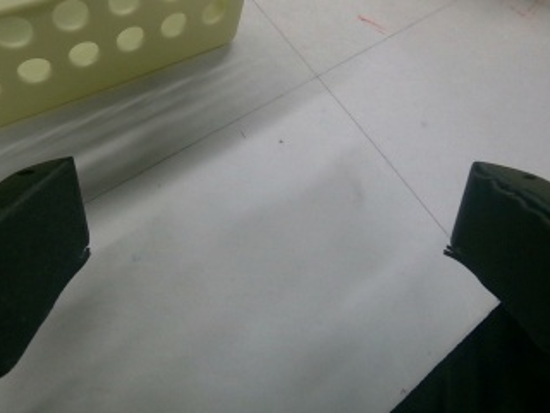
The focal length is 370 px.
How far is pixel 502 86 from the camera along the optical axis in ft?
0.58

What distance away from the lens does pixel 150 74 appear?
137mm

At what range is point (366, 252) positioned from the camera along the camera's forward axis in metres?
0.13

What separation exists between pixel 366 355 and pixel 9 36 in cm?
13.7

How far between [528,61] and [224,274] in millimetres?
177

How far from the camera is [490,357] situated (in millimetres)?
129

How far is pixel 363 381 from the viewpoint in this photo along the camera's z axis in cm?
11.8

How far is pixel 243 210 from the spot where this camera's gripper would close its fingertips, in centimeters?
2.2

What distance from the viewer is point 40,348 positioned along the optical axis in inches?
3.92

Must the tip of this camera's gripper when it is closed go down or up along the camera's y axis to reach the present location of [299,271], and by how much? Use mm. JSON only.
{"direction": "down", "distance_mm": 26}

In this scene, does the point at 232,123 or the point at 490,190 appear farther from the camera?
the point at 232,123

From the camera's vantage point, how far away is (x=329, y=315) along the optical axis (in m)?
0.12

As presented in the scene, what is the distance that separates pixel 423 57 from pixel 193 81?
104 millimetres

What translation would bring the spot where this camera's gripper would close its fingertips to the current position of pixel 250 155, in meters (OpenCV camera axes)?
(-0.005, -0.014, 0.027)

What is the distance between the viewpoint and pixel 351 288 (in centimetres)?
12.7

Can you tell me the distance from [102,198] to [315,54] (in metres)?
0.10

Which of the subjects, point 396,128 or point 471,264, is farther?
point 396,128

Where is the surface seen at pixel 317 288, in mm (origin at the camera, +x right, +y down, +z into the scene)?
(14, 27, 125)

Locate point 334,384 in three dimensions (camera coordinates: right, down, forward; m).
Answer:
(0.018, 0.055, 0.116)

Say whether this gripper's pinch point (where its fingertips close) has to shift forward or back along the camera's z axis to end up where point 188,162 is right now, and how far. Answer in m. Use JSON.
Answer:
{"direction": "forward", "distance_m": 0.021}

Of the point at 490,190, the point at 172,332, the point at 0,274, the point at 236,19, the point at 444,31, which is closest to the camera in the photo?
the point at 0,274

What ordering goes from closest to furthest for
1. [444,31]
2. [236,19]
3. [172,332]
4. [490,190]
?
[490,190] → [172,332] → [236,19] → [444,31]

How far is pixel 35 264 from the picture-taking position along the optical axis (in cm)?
6.5

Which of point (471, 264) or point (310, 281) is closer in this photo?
point (471, 264)

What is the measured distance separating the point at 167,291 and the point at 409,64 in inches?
5.48

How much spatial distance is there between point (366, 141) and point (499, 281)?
81mm

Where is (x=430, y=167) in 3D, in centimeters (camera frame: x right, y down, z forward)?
(6.1, -1.5, 15.2)
